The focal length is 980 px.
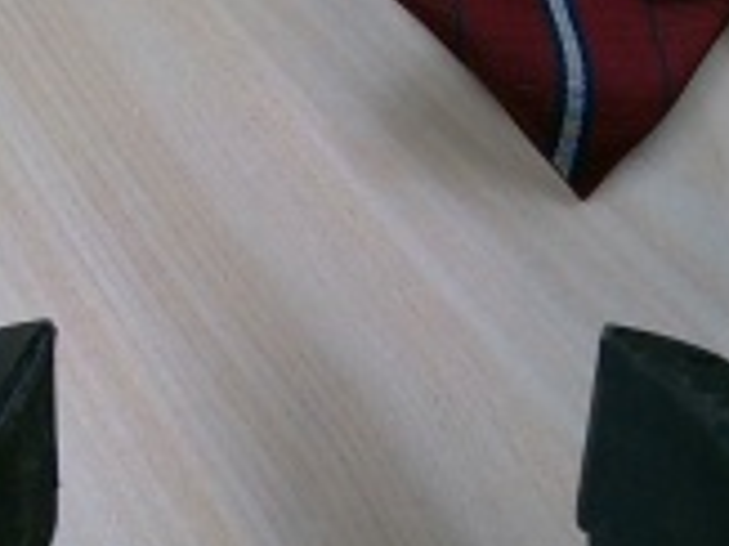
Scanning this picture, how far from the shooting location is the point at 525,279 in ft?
0.57

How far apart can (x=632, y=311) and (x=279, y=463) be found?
0.213 ft

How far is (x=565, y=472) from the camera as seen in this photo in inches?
6.43

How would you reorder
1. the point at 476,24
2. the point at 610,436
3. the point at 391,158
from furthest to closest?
1. the point at 391,158
2. the point at 476,24
3. the point at 610,436

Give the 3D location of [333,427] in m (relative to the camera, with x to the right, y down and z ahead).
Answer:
(-0.006, 0.026, 0.166)

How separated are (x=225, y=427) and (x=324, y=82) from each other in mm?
68

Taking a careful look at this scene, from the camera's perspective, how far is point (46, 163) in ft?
0.60

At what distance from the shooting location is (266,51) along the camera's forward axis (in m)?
0.19

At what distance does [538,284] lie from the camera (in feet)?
0.57

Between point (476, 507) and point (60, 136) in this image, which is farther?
point (60, 136)

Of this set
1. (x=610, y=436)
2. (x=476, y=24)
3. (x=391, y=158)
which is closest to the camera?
(x=610, y=436)

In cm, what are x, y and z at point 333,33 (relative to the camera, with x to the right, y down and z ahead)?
(-0.7, -4.6, 19.0)

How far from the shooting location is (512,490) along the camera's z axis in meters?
0.16

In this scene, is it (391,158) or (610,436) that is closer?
(610,436)

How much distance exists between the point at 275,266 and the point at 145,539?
0.05 meters

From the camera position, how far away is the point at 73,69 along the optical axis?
18.9 cm

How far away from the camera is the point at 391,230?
0.18m

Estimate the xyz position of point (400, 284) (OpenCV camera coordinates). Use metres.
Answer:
(0.006, 0.002, 0.174)

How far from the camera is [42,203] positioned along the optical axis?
18.0 centimetres

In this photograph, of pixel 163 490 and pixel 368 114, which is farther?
pixel 368 114

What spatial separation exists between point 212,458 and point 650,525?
0.294 feet

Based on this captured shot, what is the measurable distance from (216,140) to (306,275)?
0.03 meters
